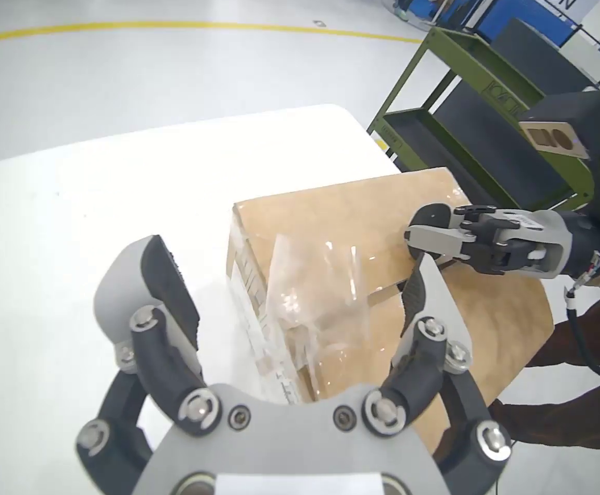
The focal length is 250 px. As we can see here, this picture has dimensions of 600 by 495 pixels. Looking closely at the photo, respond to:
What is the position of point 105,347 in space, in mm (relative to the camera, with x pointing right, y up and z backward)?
(-225, -115, -272)

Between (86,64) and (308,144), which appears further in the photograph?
(86,64)

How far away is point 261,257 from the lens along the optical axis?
230 millimetres

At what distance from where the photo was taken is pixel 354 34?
8.565 ft

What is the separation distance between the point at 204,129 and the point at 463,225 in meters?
0.460

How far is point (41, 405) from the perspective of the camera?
0.230 m

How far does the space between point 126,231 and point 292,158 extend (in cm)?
32.5

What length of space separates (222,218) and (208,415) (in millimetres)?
362

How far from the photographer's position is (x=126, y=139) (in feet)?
1.312

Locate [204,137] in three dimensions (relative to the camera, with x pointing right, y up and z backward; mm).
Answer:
(-180, 207, -455)

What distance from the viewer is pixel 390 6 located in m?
3.655

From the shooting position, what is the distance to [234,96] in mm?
1518

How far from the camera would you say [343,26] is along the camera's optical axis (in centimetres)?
262.5

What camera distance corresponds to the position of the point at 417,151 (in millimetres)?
997

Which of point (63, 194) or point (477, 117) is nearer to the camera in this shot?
point (63, 194)

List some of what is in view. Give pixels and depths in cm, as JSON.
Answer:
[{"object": "green metal cart", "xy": [469, 123], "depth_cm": 118.5}]

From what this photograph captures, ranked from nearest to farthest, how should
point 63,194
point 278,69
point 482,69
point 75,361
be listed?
point 75,361
point 63,194
point 482,69
point 278,69

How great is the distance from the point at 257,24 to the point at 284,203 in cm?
262.8
